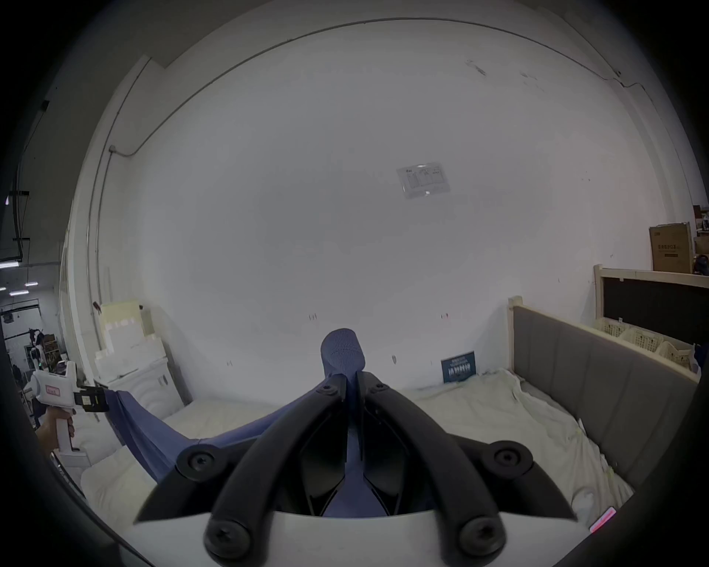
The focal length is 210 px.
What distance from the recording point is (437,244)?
90.2cm

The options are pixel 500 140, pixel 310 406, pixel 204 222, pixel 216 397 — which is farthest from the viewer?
pixel 216 397

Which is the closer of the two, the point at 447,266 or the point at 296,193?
the point at 447,266

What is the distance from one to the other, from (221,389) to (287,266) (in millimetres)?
1013

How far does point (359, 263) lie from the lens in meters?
0.956

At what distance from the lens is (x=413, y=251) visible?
919 millimetres

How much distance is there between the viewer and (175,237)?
1114 millimetres

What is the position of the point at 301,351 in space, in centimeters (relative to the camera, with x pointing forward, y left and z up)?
(102.3, 27.7, -34.8)

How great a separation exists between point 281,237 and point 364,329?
607 mm

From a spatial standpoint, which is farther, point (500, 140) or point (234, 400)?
point (234, 400)

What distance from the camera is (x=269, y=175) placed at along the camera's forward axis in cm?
98.6

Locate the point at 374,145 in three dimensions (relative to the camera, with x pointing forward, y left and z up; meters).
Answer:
(0.899, -0.099, 0.688)

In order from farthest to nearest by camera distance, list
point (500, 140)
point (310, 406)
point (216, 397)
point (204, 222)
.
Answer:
point (216, 397), point (204, 222), point (500, 140), point (310, 406)

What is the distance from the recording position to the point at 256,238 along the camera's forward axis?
102.0 centimetres

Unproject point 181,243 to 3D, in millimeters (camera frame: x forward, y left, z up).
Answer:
(1108, 1201, 283)

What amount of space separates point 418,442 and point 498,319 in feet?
3.560

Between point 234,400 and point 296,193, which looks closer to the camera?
point 296,193

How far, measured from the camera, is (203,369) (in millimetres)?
1153

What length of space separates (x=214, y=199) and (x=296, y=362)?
42.96 inches

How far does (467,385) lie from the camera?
80.9 centimetres

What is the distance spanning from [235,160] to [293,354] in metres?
1.201

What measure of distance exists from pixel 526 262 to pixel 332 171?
108.3 centimetres

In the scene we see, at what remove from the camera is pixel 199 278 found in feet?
3.602
